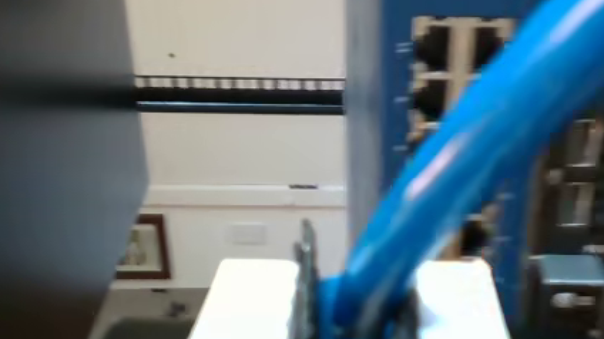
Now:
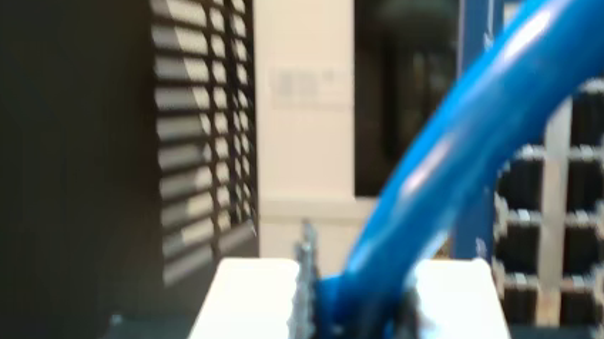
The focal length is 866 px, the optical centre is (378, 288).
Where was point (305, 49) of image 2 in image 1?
out of view
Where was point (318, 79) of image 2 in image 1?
out of view
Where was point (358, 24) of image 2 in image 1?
out of view
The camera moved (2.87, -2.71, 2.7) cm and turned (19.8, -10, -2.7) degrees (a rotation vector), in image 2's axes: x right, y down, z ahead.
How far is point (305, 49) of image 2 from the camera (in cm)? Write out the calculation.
Same point in image 1: out of view, so can't triangulate
Depth by eye ~ 106.8 cm
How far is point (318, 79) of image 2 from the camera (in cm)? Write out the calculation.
Same point in image 1: out of view, so can't triangulate
Depth by eye ~ 107.8 cm
